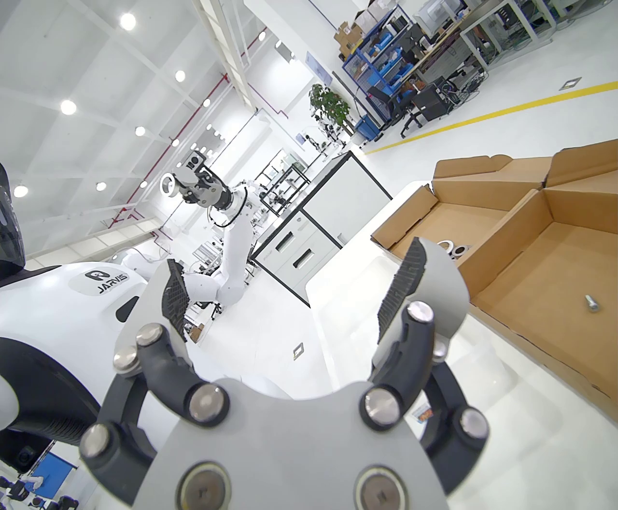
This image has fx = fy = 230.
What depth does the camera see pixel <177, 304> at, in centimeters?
10.0 centimeters.
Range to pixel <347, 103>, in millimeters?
4270 millimeters.
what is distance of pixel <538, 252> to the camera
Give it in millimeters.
338 millimeters.
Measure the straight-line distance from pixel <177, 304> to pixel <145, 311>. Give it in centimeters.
1.3 centimeters.
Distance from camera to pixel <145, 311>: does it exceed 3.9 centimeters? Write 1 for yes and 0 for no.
1
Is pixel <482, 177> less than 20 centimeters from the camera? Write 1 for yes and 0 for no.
0
